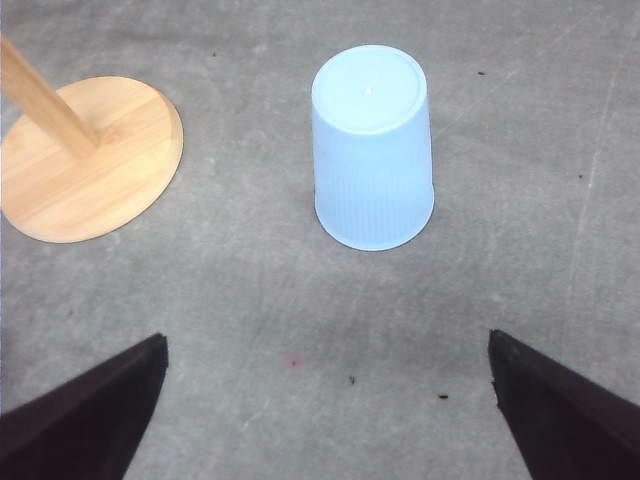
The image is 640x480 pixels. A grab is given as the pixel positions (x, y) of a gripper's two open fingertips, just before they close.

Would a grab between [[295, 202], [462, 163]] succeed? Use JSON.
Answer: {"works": false, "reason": "slips"}

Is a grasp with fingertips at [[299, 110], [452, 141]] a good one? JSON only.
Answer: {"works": true}

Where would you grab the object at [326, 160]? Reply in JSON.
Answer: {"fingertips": [[296, 144], [447, 134]]}

